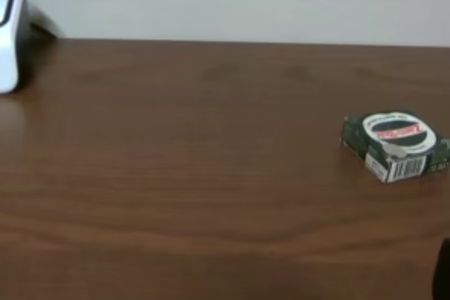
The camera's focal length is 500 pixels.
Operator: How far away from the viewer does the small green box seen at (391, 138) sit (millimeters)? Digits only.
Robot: 388
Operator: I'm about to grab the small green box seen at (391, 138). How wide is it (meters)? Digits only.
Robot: 0.068
